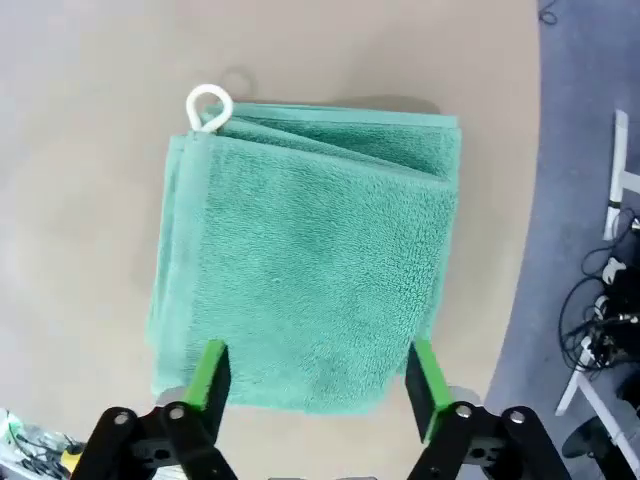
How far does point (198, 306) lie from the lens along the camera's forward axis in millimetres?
219

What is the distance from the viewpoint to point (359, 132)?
21.3 cm

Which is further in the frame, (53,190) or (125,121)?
(53,190)

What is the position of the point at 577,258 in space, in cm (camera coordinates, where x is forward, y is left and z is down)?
(115.5, -98.5, 3.9)

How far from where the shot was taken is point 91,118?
23.4cm

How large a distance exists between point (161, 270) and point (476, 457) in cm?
21.0

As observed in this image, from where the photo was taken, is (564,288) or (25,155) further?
(564,288)

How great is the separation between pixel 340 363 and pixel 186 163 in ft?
0.528

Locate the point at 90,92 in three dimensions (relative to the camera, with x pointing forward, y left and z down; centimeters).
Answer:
(22.7, 18.3, -12.3)

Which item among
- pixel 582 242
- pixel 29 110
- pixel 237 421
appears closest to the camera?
pixel 29 110

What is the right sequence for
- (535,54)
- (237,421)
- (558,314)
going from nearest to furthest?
(535,54), (237,421), (558,314)

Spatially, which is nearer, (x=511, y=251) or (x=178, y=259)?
(x=178, y=259)

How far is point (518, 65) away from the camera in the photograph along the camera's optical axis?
205 millimetres

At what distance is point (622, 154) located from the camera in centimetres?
96.9

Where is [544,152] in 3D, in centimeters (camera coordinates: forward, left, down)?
(104.2, -75.6, -32.5)

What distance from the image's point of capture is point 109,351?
31.0cm

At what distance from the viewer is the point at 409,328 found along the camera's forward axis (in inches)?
8.89

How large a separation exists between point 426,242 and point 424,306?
0.145 feet

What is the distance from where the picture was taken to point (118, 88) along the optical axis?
0.226 metres

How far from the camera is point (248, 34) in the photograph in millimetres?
211

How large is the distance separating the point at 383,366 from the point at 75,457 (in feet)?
2.437

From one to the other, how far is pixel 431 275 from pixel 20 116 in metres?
0.372

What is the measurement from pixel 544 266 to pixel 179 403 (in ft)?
4.565
